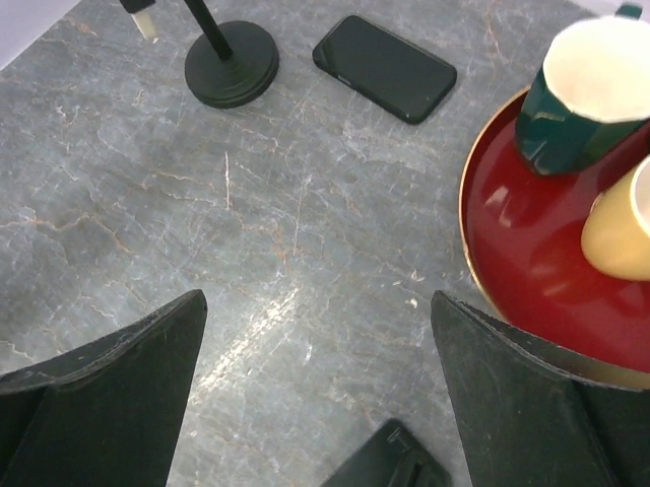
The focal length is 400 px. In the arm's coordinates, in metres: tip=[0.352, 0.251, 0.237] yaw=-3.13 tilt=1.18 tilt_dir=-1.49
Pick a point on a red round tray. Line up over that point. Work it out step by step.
Red round tray: at (522, 218)
Where the gripper would land: (360, 341)
Offset right in the image ≈ 0.152 m
Offset up in the image ≈ 0.105 m
Image right, in the arm's axes = (cos(yaw), sin(yaw)) = (cos(-3.13), sin(-3.13)) = (-1.000, -0.012)
Image up, in the arm's axes = (-sin(yaw), cos(yaw)) = (0.012, -1.000)
Move = offset right × image right + offset up × image up = 0.152 × (-1.000, -0.012) + 0.105 × (0.012, -1.000) = (-0.151, -0.107) m
Goal = tip + move = (0.352, 0.251) + (-0.151, -0.107) = (0.201, 0.144) m
Length of the move = √((-0.151)² + (-0.107)²) = 0.185 m
Lined up before moving (within 0.02 m)? 0.185 ≥ 0.02, so no
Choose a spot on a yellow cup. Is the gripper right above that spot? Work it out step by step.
Yellow cup: at (614, 240)
Where the gripper would land: (360, 341)
Offset right in the image ≈ 0.189 m
Offset up in the image ≈ 0.061 m
Image right, in the arm's axes = (cos(yaw), sin(yaw)) = (cos(-3.13), sin(-3.13)) = (-1.000, -0.012)
Image up, in the arm's axes = (-sin(yaw), cos(yaw)) = (0.012, -1.000)
Move = offset right × image right + offset up × image up = 0.189 × (-1.000, -0.012) + 0.061 × (0.012, -1.000) = (-0.188, -0.063) m
Goal = tip + move = (0.352, 0.251) + (-0.188, -0.063) = (0.164, 0.188) m
Length of the move = √((-0.188)² + (-0.063)²) = 0.198 m
Lined up (within 0.02 m)? 0.198 ≥ 0.02, so no
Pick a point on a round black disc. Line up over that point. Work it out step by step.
Round black disc: at (229, 83)
Where the gripper would land: (360, 341)
Offset right in the image ≈ -0.135 m
Offset up in the image ≈ 0.281 m
Image right, in the arm's axes = (cos(yaw), sin(yaw)) = (cos(-3.13), sin(-3.13)) = (-1.000, -0.012)
Image up, in the arm's axes = (-sin(yaw), cos(yaw)) = (0.012, -1.000)
Move = offset right × image right + offset up × image up = -0.135 × (-1.000, -0.012) + 0.281 × (0.012, -1.000) = (0.138, -0.279) m
Goal = tip + move = (0.352, 0.251) + (0.138, -0.279) = (0.490, -0.028) m
Length of the move = √(0.138² + (-0.279)²) = 0.311 m
Lined up before moving (within 0.02 m)? 0.311 ≥ 0.02, so no
